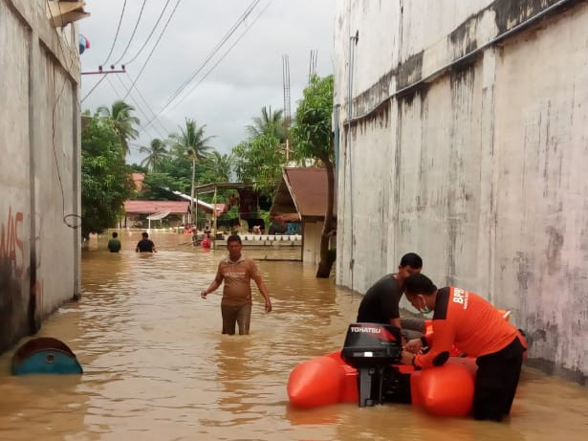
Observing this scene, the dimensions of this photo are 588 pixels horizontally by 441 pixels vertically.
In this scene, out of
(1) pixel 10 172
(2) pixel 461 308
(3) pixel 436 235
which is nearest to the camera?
(2) pixel 461 308

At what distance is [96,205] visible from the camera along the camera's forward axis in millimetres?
32389

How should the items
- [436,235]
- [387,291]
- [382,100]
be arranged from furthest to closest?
[382,100] > [436,235] > [387,291]

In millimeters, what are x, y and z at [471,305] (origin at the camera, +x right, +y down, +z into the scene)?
(1529, 732, 6838)

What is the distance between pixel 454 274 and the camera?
11857 millimetres

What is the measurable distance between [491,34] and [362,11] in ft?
27.0

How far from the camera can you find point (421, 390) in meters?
7.06

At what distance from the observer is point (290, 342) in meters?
11.4

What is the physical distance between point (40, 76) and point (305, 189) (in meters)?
17.1

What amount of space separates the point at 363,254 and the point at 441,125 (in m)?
5.97

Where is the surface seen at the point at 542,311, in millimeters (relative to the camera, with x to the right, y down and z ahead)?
(2851, 1043, 9128)

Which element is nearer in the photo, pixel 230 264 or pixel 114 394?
pixel 114 394

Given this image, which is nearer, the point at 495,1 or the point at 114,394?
the point at 114,394

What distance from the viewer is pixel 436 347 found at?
6.84 metres

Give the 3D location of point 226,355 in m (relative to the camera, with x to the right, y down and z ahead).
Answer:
(-0.87, 1.73, 10.16)

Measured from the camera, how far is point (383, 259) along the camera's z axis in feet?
53.3

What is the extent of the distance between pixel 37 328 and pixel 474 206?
658 centimetres

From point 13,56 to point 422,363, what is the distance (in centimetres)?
650

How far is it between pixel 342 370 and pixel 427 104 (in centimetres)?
704

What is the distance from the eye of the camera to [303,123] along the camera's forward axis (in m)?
25.6

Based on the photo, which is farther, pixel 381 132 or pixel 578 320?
pixel 381 132

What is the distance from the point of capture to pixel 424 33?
13.6m

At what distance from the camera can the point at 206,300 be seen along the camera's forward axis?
16.9m
